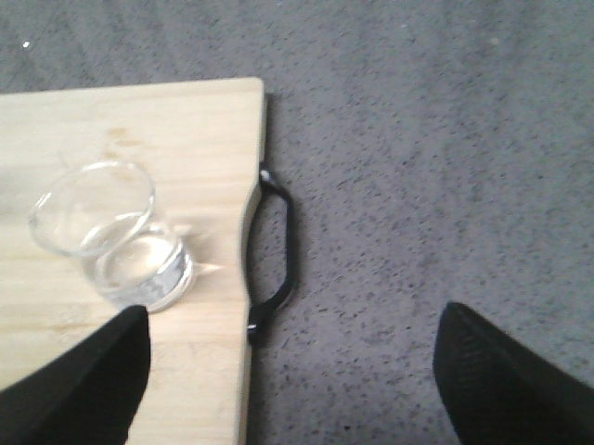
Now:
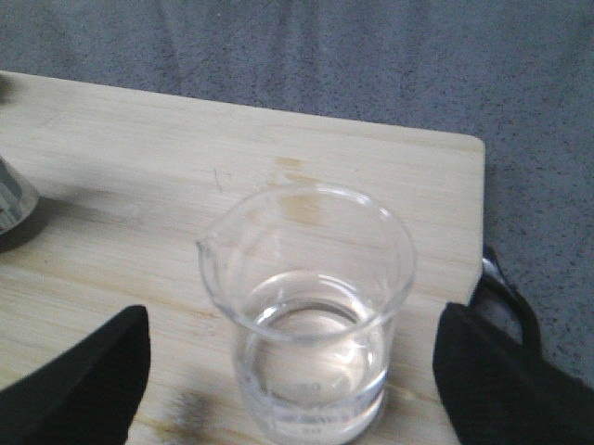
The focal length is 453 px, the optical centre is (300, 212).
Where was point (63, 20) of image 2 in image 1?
out of view
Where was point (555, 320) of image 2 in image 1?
[314, 197]
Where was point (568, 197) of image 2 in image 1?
[329, 108]
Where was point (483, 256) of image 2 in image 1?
[259, 169]
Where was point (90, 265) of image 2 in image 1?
out of view
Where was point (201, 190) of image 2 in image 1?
[52, 172]
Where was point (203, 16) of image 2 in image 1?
out of view
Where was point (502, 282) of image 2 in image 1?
[273, 183]
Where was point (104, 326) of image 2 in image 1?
on the gripper
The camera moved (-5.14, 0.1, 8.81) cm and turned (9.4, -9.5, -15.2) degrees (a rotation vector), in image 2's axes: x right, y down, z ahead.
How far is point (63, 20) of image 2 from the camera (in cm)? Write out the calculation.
Match in image 1: out of view, so can't triangulate
Estimated depth ≈ 45.5 cm
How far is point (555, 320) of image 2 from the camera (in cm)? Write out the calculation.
Match in image 1: (314, 197)
Lens distortion: small
With the camera's turn undone = (314, 197) rotated by (-9.4, 9.5, 15.2) degrees = (384, 286)
Parallax in x = 384 − 555 = -171 px
Pixels from centre = 384 − 300 = 84 px
Depth = (focal length × move right − pixels from centre × move ahead) / parallax = (453 × (-5.14) − 84 × 8.81) / (-171) = (-2328.42 − 740.04) / (-171) = -3068.46 / (-171) = 17.9 cm
